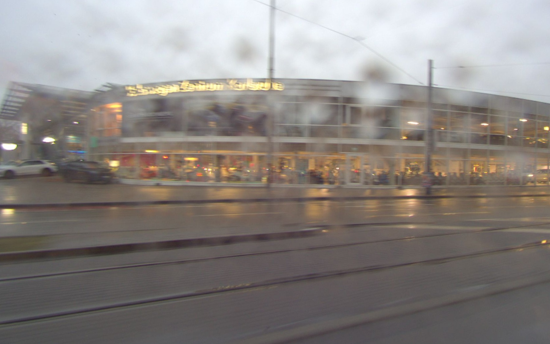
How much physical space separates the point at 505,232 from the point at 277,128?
16142mm

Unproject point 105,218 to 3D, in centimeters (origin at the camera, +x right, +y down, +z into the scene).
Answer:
(-469, 124, 921)

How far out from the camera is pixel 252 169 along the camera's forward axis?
27.0 metres

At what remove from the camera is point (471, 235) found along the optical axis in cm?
692

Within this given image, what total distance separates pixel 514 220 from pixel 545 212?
274 centimetres

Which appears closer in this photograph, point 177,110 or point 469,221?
point 469,221

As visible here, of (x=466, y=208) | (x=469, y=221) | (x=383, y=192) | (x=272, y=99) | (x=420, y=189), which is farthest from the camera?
(x=272, y=99)

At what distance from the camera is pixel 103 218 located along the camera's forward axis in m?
9.44

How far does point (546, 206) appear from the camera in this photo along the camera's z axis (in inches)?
481

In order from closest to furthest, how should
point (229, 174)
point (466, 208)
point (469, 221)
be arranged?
point (469, 221)
point (466, 208)
point (229, 174)

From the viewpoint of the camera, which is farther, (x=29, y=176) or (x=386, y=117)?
(x=29, y=176)

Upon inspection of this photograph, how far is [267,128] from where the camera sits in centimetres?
2113

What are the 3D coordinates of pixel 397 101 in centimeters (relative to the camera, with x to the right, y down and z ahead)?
(881, -486, 2289)

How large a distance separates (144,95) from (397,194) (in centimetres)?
1903

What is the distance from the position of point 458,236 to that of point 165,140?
21.9 m

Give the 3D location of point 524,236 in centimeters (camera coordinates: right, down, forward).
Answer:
(529, 132, 673)

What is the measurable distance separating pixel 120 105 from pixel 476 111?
2926 cm

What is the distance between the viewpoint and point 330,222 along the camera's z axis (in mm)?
8313

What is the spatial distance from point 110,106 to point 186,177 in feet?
35.8

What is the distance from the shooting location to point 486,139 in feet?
81.6

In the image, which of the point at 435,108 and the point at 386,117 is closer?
the point at 386,117

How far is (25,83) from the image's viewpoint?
25.6 meters

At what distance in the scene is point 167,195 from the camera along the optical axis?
15.7 metres
